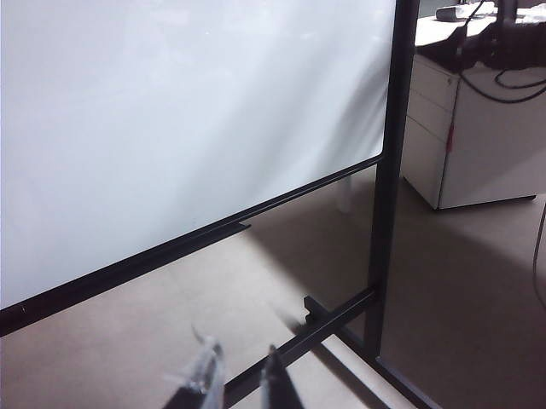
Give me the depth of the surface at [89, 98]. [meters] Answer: 0.38 m
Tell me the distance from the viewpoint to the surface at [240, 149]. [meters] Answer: 0.51 m
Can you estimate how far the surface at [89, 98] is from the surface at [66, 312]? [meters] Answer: 1.26 m
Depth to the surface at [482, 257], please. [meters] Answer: 1.43 m
